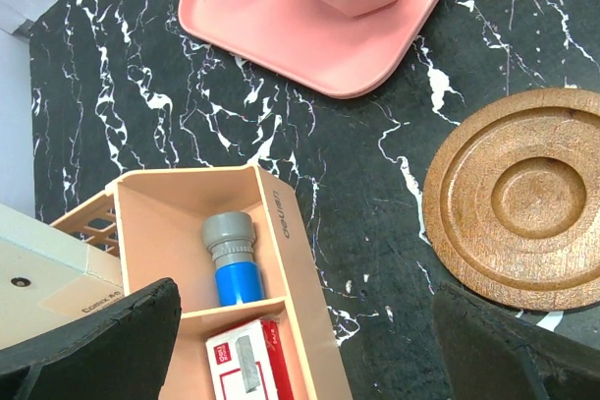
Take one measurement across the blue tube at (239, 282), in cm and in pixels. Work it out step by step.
Physical size ≈ 2.6 cm
Endpoints: (217, 287), (260, 279)
Apparent size = √((260 - 217)² + (287 - 279)²) = 44 px
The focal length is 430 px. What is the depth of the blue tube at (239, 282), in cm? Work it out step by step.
Depth = focal length · physical size / apparent size = 430 · 2.6 / 44 = 25.4 cm
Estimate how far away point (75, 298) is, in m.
0.221
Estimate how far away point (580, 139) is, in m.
0.199
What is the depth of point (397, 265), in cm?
23.7
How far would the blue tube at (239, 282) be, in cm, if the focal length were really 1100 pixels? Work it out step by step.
Depth = focal length · physical size / apparent size = 1100 · 2.6 / 44 = 65.0 cm
